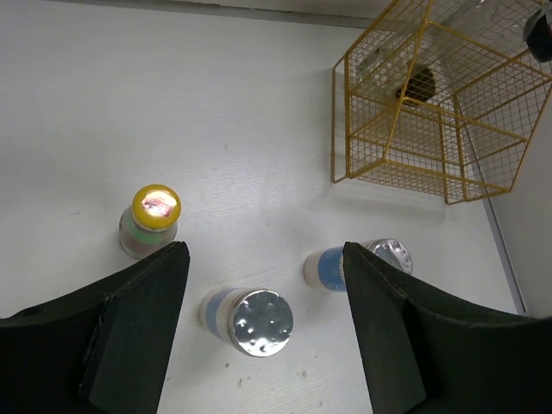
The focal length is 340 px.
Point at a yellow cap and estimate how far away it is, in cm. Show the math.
Location: (156, 204)
Endpoints: (132, 206), (180, 206)
Size in the image = 180 - 132 = 48 px
Physical size: about 3.2 cm
Distance = focal length * physical size / size in the image = 340 * 3.2 / 48 = 22.7 cm
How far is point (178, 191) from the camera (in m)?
0.43
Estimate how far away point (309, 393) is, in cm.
44.7
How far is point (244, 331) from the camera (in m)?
0.28
